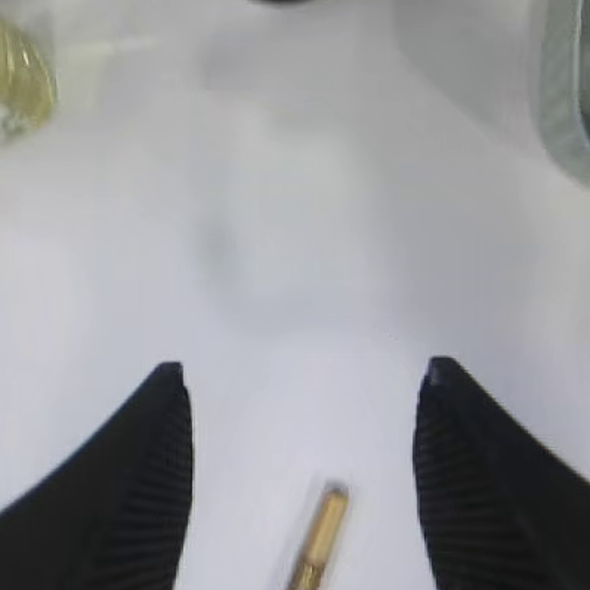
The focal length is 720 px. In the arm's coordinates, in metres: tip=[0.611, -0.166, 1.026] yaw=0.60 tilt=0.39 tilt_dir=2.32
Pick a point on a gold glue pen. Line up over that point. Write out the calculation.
Gold glue pen: pixel (323, 536)
Spot straight below the gripper: (321, 256)
Gap right in the picture ≈ 0.000 m
Gap up in the picture ≈ -0.127 m
Picture right, in the arm's axes = (cos(yaw), sin(yaw)) = (cos(0.60), sin(0.60)) = (0.825, 0.565)
Picture up, in the arm's axes = (-sin(yaw), cos(yaw)) = (-0.565, 0.825)
Move = gap right × picture right + gap up × picture up = 0.000 × (0.825, 0.565) + (-0.127) × (-0.565, 0.825) = (0.072, -0.105) m
New position = tip + move = (0.611, -0.166) + (0.072, -0.105) = (0.683, -0.271) m
Length of the move = √(0.072² + (-0.105)²) = 0.127 m
Already lined up (within 0.02 m)? 0.127 ≥ 0.02, so no
